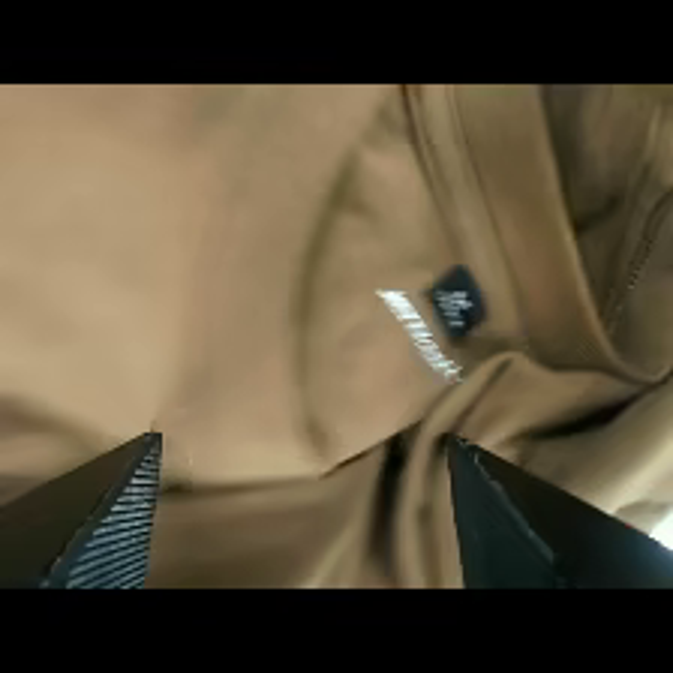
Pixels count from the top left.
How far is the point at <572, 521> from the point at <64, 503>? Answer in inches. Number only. 2
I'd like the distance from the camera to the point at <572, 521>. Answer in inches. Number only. 3
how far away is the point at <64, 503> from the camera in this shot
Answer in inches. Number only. 3
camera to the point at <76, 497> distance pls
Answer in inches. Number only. 3
